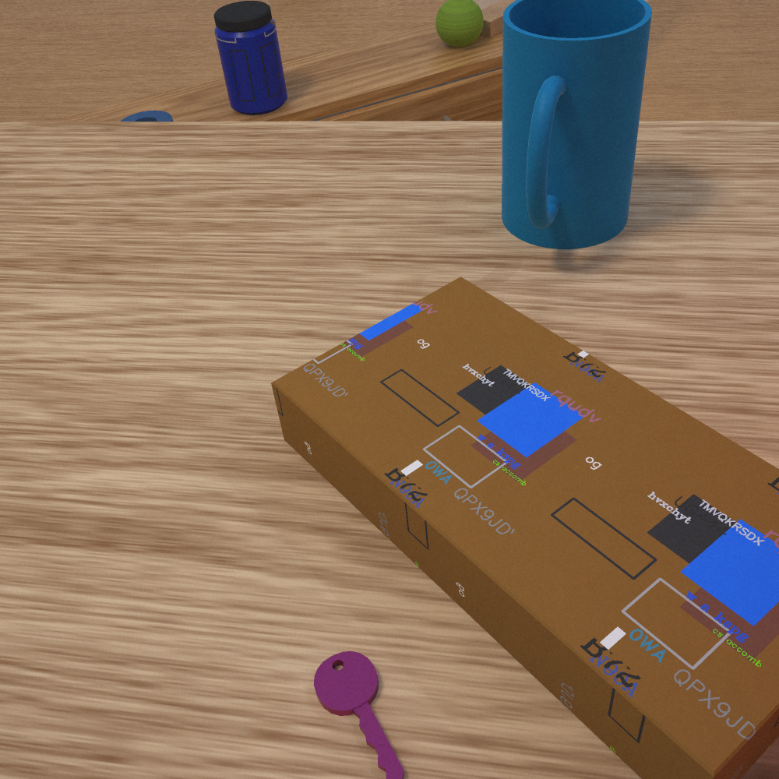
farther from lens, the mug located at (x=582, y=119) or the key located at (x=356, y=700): The mug
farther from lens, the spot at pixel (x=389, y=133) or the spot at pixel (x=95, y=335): The spot at pixel (x=389, y=133)
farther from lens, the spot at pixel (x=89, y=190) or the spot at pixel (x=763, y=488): The spot at pixel (x=89, y=190)
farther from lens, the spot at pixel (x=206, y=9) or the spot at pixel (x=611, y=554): The spot at pixel (x=206, y=9)
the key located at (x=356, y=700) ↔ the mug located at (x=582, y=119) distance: 29.4 centimeters
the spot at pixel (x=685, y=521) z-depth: 29.4 centimeters
